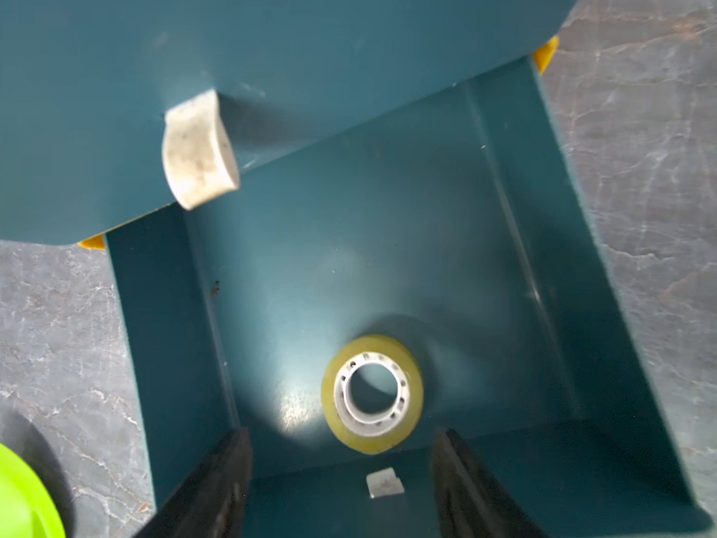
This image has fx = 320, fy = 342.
Query: By how much, and which way, is the shovel located at (14, 500) off to the side of the gripper? Use a full sentence.
Result: With respect to the gripper tips, the lateral displacement of the shovel located at (14, 500) is 23 centimeters left.
Query: How far is the white plastic core located at (372, 420) displaced sideways from the gripper fingers? Use a full sentence.
Result: The off-center distance of the white plastic core located at (372, 420) from the gripper centerline is 2 centimeters right.
Query: offset fingertips→the open drawer located at (519, 288), gripper frame, all three axes
Use a full sentence.
Result: In the tool frame, the open drawer located at (519, 288) is offset from the fingertips by 9 centimeters right, 1 centimeter up and 7 centimeters forward.
